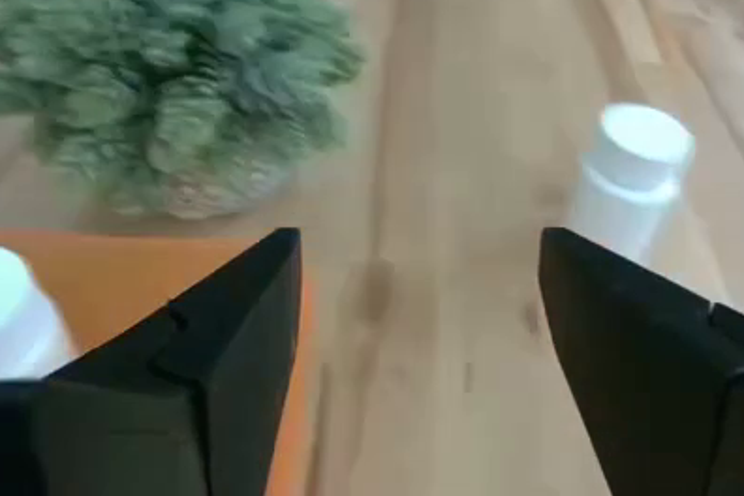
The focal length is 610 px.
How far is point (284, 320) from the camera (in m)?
0.090
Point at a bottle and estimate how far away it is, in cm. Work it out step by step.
Location: (635, 160)
Edges: (583, 158), (678, 199)
Size in pixels = √((678 − 583)² + (199 − 158)²) = 103 px
Actual size ≈ 4.2 cm
Distance from the camera = focal length × actual size / size in pixels = 610 × 4.2 / 103 = 24.9 cm
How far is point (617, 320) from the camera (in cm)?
8.1
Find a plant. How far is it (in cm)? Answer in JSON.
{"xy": [168, 47], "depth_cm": 20.6}
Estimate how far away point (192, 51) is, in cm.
21.3
